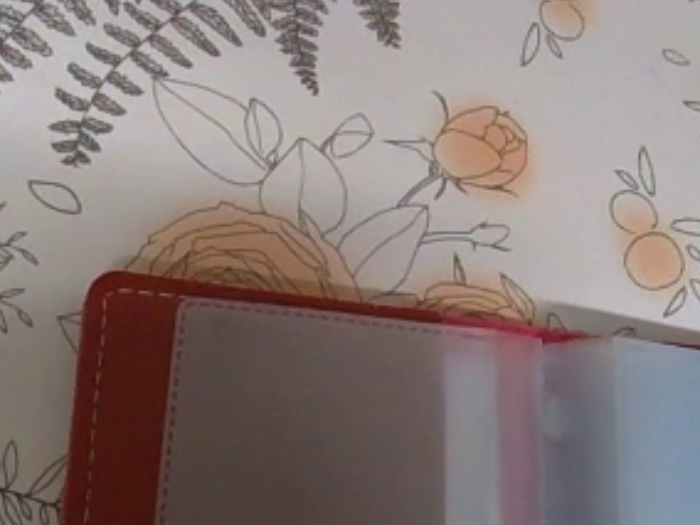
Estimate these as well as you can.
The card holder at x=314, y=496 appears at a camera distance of 15 centimetres.
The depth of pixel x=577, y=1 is 20 centimetres.
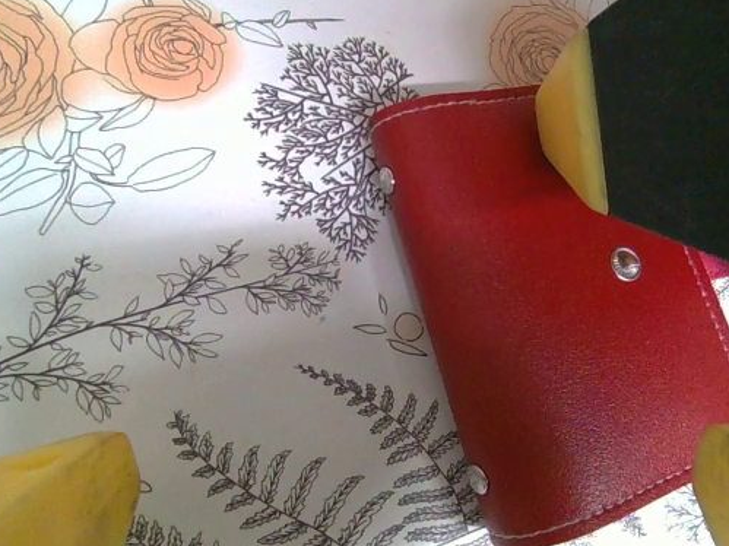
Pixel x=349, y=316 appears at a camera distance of 14 centimetres.
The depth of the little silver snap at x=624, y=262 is 14 centimetres.
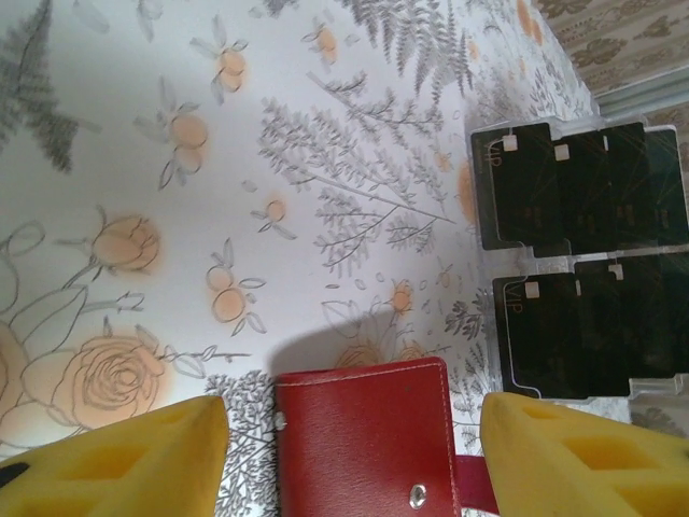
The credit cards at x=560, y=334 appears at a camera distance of 28 centimetres.
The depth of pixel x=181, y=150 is 14 centimetres.
